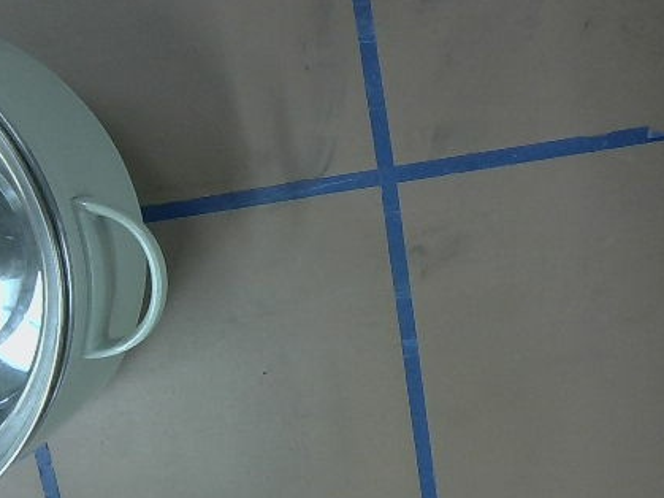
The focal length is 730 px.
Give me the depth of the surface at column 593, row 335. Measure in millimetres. Maybe 445mm.
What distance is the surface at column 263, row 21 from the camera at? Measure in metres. The camera is 0.424m from the surface at column 263, row 21.
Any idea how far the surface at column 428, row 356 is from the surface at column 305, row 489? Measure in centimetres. Roughly 11.8cm.
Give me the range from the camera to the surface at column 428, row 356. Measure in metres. I'd estimate 0.450m.
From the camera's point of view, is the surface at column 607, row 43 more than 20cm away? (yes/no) yes
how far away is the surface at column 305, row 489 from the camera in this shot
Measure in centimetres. I'd say 46.4cm.
